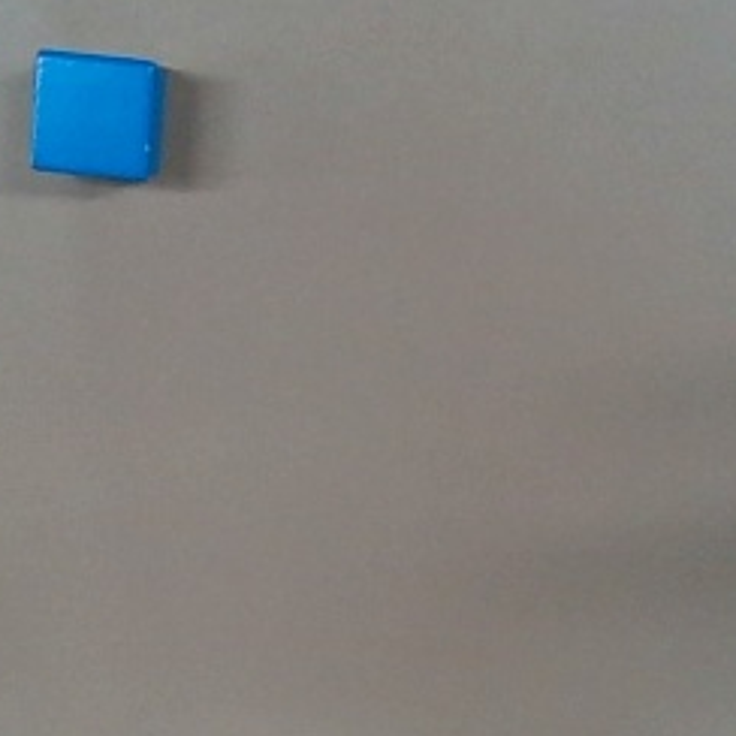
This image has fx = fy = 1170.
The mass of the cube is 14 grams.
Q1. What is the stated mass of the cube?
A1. 14 grams

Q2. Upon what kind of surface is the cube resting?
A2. A plain grey surface

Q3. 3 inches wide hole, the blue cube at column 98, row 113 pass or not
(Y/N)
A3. Y

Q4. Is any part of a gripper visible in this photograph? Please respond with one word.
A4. No

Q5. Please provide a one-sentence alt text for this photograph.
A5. A single blue cube lies near the upper-left corner of a plain grey surface.

